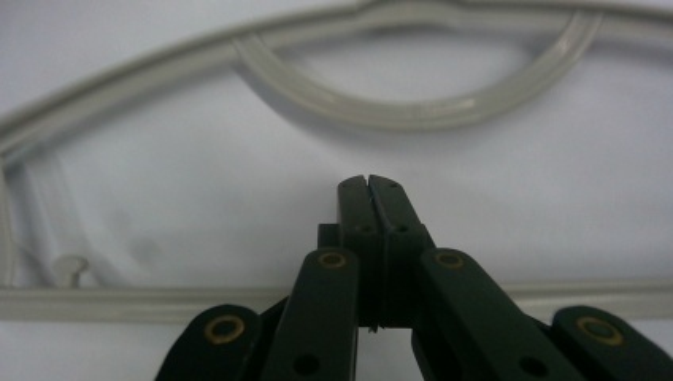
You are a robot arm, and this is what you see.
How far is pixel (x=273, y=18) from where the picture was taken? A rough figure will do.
About 14 centimeters from the camera.
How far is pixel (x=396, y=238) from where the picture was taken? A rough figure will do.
About 8 centimeters from the camera.
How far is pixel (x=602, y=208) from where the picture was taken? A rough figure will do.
About 12 centimeters from the camera.
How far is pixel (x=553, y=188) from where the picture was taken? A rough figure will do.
About 12 centimeters from the camera.
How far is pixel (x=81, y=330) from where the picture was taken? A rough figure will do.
About 13 centimeters from the camera.
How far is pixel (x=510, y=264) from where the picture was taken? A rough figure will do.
About 12 centimeters from the camera.
